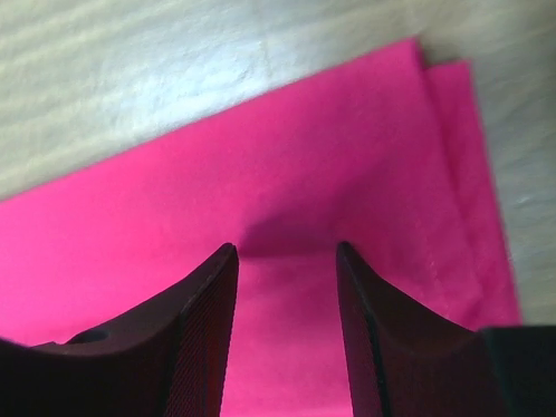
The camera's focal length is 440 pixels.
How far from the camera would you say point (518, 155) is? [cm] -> 12.6 cm
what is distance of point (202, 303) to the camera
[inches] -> 3.9 in
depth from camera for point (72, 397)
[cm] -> 5.1 cm
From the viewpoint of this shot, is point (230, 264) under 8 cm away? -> no
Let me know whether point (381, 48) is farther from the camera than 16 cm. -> no
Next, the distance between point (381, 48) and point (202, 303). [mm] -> 86 mm
